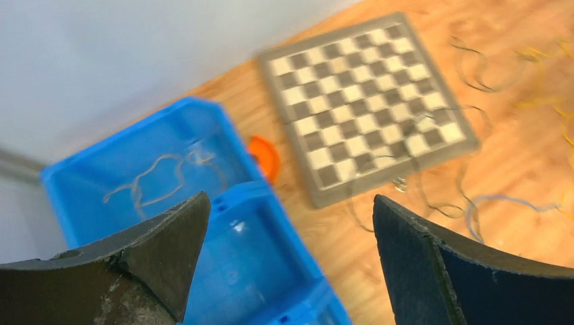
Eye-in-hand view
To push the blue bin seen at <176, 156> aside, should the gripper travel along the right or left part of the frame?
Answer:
left
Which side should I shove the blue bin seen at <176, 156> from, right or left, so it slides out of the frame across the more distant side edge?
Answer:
left
